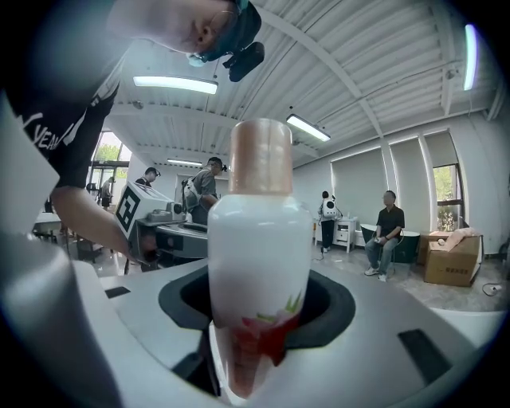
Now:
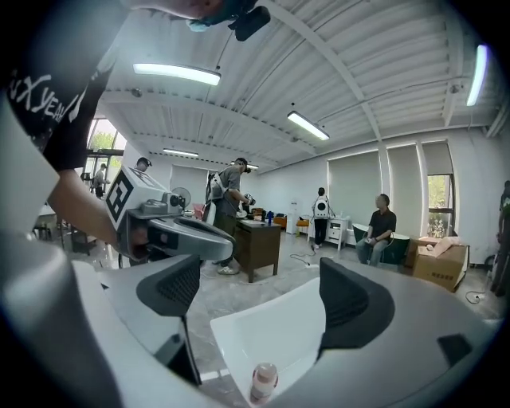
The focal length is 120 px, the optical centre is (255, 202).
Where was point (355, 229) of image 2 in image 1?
[364, 230]
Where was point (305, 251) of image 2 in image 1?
[313, 255]
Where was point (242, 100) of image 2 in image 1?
[241, 107]
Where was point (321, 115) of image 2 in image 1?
[320, 116]
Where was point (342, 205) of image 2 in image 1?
[348, 206]
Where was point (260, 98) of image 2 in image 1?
[258, 104]
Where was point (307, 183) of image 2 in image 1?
[312, 187]
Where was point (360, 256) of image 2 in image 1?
[370, 258]
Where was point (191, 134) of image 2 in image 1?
[194, 143]
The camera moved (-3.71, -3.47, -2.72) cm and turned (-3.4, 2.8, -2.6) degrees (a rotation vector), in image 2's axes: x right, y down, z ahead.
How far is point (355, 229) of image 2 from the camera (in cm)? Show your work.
Match in image 1: (364, 230)
Lens distortion: too large to triangulate
Estimated depth ~ 231.2 cm
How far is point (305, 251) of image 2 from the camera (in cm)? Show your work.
Match in image 1: (313, 255)
Lens distortion: too large to triangulate
Estimated depth ~ 275.1 cm
